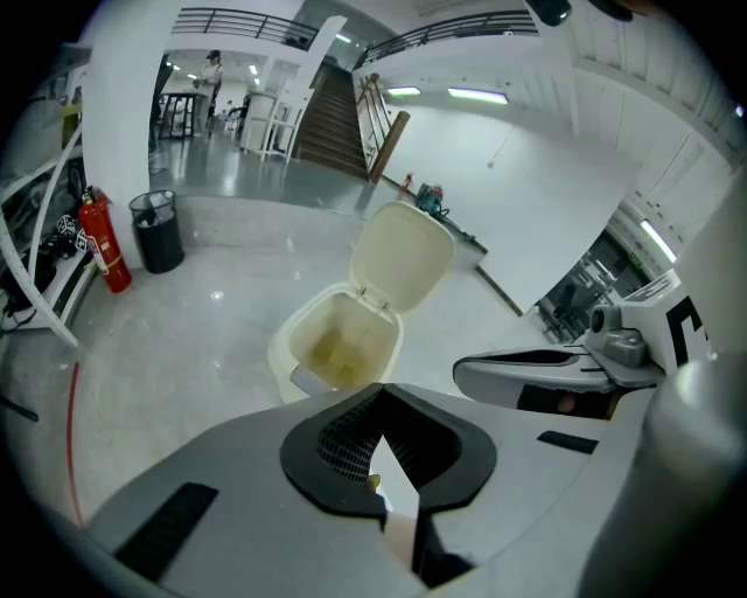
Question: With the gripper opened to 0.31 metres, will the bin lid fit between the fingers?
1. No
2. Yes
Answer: 2. Yes

